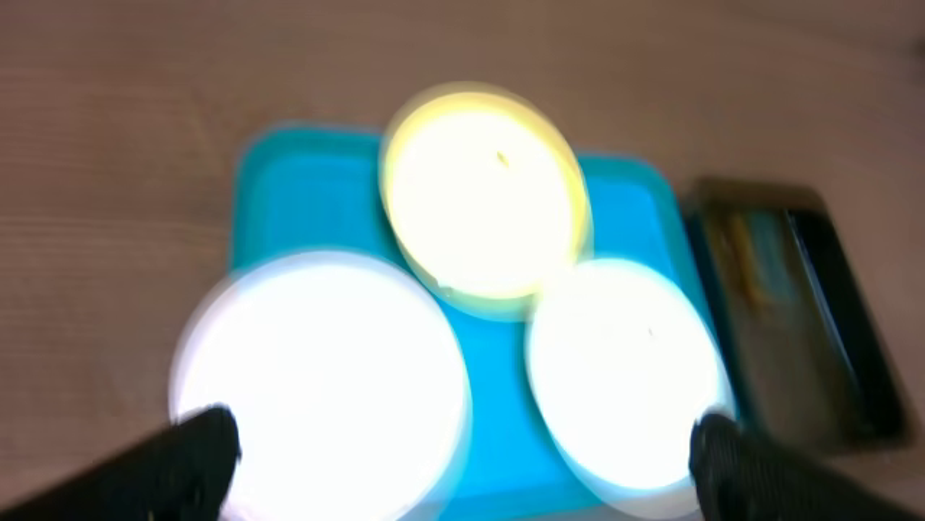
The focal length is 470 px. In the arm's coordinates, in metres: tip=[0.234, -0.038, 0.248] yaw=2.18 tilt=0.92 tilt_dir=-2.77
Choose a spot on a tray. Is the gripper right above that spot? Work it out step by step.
Tray: pixel (310, 207)
Where the gripper would land: (348, 458)
Error right in the image ≈ -0.051 m
Error up in the image ≈ 0.191 m
Image right, in the arm's axes = (cos(yaw), sin(yaw)) = (cos(2.18), sin(2.18)) = (-0.572, 0.820)
Image up, in the arm's axes = (-sin(yaw), cos(yaw)) = (-0.820, -0.572)
Move = error right * image right + error up * image up = -0.051 * (-0.572, 0.820) + 0.191 * (-0.820, -0.572) = (-0.127, -0.151) m
Target = tip + move = (0.234, -0.038) + (-0.127, -0.151) = (0.107, -0.189) m
Length of the move = sqrt((-0.127)^2 + (-0.151)^2) = 0.197 m
Lined up (within 0.02 m)? 0.197 >= 0.02, so no
